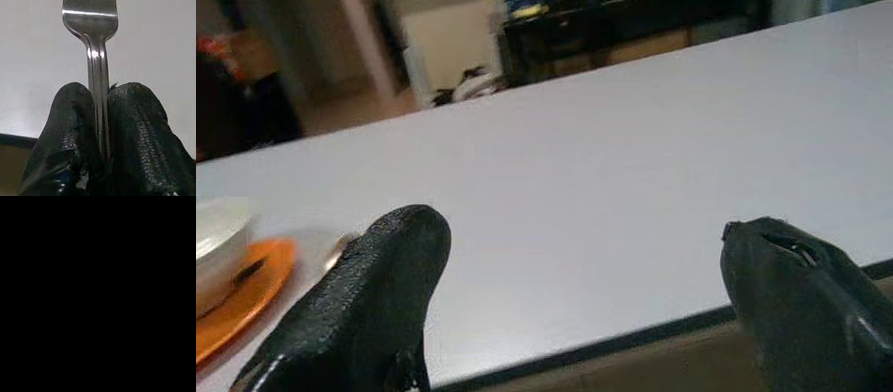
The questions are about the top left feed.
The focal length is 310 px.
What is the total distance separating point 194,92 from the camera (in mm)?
287

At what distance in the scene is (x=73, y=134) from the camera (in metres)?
0.07

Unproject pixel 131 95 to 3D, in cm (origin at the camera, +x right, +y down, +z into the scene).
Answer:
(0.9, -0.1, 8.4)

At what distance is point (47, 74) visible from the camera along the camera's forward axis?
11.80 inches

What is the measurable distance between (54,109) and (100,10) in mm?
58

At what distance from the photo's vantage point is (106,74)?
10.9cm

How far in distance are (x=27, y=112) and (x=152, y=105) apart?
0.642 ft

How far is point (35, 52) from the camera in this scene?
32.9 cm

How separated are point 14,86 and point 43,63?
1.69 inches

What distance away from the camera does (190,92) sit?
0.29m

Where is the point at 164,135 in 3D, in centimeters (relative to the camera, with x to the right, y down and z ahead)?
(1.5, 0.8, 7.0)

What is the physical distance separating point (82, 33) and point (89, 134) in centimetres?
5.5

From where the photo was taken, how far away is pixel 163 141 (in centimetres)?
6.8

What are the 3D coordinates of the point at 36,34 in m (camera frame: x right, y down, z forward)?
(-0.073, -0.075, 0.356)

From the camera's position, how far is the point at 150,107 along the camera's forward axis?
0.258 feet

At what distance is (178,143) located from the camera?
0.237 ft
